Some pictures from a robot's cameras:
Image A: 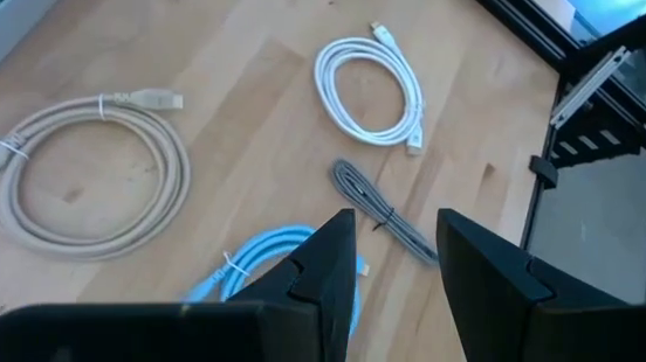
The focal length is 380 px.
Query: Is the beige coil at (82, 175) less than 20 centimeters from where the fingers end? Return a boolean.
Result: false
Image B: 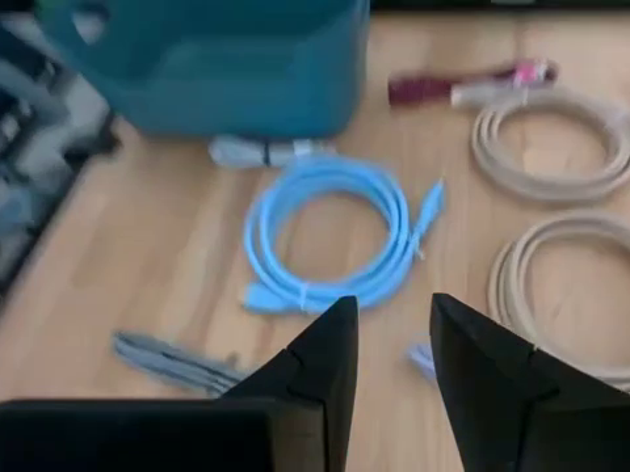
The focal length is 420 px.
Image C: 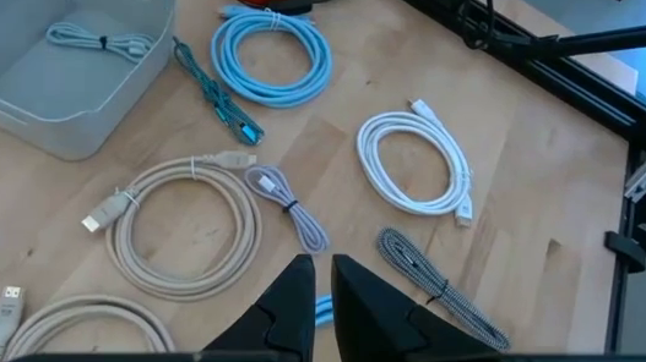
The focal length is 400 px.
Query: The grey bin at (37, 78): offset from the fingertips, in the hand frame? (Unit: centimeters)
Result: left: 26.8 / up: 3.3 / forward: 33.0
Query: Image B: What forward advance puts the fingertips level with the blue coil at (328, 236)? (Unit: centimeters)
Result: 23.5
